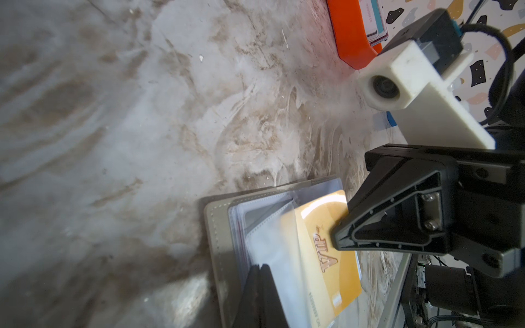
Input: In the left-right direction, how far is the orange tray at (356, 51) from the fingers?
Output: right: 14.5 cm
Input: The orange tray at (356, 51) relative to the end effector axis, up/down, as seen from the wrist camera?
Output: up: 11.4 cm
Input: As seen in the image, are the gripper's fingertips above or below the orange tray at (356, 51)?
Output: below
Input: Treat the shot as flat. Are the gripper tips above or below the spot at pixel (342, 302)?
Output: above
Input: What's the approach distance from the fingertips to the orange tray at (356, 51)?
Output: 25.0 cm
